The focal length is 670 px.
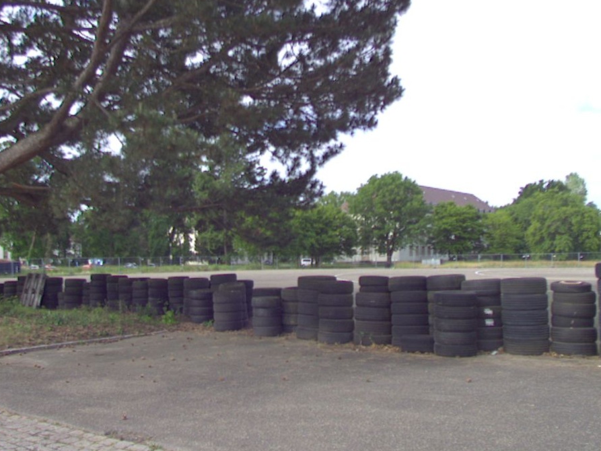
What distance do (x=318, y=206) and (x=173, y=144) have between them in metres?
7.76

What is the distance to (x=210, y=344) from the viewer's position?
39.4 feet

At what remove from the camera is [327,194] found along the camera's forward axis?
636 inches

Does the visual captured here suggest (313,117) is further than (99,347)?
Yes

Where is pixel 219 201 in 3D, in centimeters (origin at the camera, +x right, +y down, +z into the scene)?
(-200, -56, 1633)

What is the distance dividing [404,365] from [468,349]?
114 centimetres

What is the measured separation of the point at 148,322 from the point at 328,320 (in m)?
4.75

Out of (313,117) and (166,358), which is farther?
(313,117)

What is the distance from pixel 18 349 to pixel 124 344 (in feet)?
6.58

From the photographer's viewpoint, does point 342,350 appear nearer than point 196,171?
No

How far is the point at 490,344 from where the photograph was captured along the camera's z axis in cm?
1021

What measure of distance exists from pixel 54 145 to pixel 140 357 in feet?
17.5

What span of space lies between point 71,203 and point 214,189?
3.69m

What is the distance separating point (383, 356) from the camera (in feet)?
33.6

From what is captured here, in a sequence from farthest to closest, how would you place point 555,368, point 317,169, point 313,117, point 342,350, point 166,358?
1. point 317,169
2. point 313,117
3. point 342,350
4. point 166,358
5. point 555,368

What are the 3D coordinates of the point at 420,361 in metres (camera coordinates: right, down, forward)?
(1.68, 1.86, 9.54)

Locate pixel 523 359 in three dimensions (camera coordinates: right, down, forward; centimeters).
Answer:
(312, 183, 960)

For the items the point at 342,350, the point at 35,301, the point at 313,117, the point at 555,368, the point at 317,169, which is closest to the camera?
the point at 555,368

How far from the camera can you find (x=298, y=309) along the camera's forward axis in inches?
512

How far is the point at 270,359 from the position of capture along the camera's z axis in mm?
9860

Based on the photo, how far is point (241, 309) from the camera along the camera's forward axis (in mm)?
14139

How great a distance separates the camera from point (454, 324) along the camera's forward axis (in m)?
9.81

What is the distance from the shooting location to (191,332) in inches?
565
